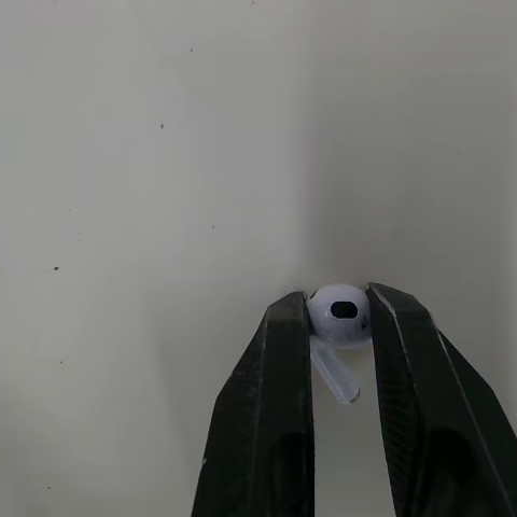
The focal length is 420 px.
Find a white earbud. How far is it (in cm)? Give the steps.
Position in the image: (338, 307)
Edges: (338, 284), (338, 401)
Span in pixels = 401 − 284 = 117 px
Actual span ≈ 2.8 cm
Distance = focal length × actual span / span in pixels = 420 × 2.8 / 117 = 10.1 cm
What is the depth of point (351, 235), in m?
0.10
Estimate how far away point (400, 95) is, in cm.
9.1
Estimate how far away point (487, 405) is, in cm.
6.3
